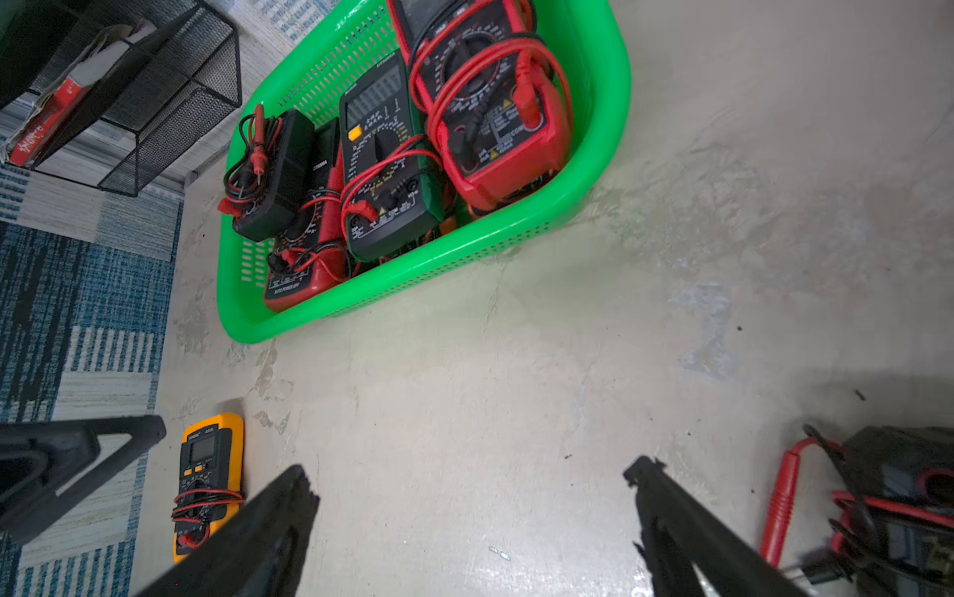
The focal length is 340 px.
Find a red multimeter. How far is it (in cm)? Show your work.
Position in the image: (482, 63)
Opposite edges: (425, 111), (554, 56)
Size in pixels = sqrt((554 - 425)**2 + (111 - 56)**2) = 140 px
Physical size ~ 7.9 cm
Depth = focal length * physical size / size in pixels = 340 * 7.9 / 140 = 19.2 cm
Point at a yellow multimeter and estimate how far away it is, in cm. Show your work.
Position in the image: (210, 498)
Opposite edges: (179, 488), (240, 488)
Size in pixels = 240 - 179 = 61 px
Physical size ~ 7.1 cm
Depth = focal length * physical size / size in pixels = 340 * 7.1 / 61 = 39.6 cm
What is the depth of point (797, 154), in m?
0.204
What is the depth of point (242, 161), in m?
0.299
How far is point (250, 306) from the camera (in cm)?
32.8
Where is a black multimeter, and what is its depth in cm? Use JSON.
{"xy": [402, 193], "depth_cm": 24.2}
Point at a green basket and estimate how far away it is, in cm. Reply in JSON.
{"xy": [353, 38], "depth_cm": 32.4}
